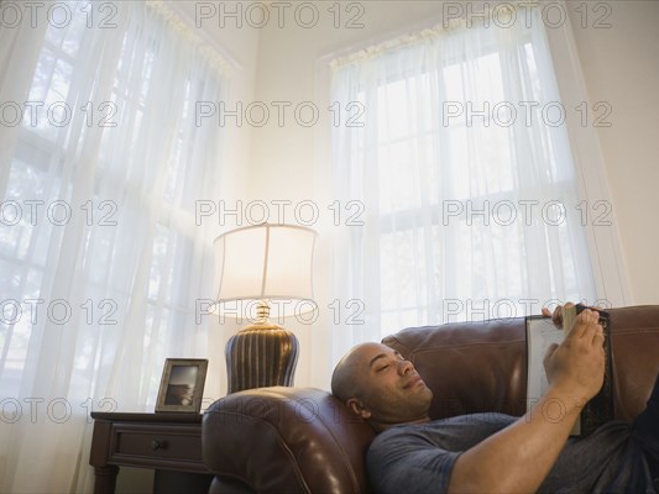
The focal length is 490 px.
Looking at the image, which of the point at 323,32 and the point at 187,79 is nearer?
the point at 187,79

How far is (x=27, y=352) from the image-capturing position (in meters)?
1.57

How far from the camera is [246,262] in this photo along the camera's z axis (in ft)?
6.26

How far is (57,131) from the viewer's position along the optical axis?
1.78 m

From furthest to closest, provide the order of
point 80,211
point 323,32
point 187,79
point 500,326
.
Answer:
point 323,32, point 187,79, point 80,211, point 500,326

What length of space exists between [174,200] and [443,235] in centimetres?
124

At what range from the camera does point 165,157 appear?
221 cm

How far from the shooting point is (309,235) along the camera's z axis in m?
2.00

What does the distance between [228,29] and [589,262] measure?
2380mm

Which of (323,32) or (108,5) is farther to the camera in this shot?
(323,32)

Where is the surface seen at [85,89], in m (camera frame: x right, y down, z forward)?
(-0.95, -0.61, 1.88)

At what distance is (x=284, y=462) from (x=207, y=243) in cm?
169

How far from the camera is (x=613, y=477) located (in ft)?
2.75

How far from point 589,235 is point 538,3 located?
3.83 feet

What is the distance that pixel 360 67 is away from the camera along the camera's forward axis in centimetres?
270

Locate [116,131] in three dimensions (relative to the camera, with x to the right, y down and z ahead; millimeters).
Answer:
(-884, -480, 2008)

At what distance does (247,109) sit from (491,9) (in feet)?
4.85

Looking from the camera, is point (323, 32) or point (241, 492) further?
point (323, 32)

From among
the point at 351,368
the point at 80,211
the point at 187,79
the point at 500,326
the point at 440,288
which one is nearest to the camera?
the point at 351,368

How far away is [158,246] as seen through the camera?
7.03 ft

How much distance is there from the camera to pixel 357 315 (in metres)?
2.23

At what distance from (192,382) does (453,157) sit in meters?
1.50

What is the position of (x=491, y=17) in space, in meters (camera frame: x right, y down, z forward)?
(0.79, -1.12, 2.40)
